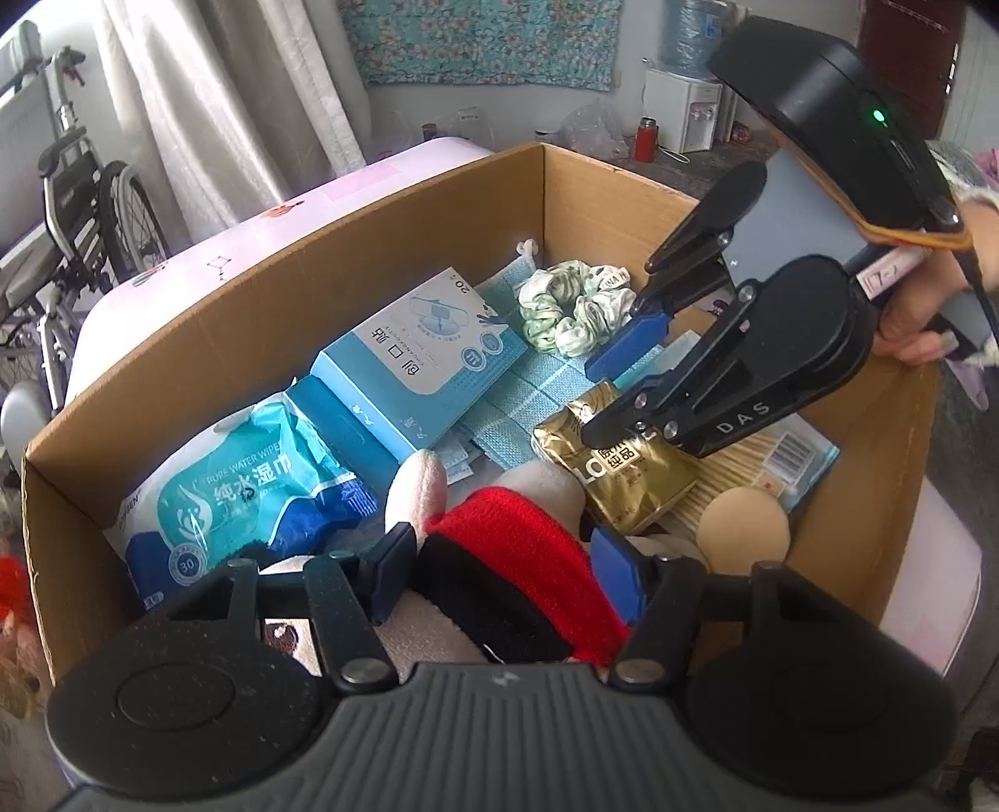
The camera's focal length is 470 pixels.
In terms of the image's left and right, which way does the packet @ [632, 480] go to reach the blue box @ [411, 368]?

left

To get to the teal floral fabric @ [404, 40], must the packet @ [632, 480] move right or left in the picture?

left

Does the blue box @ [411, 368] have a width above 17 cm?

No

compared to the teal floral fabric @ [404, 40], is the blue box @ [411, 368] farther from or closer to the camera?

closer

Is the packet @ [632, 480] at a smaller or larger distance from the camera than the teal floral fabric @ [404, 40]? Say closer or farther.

closer

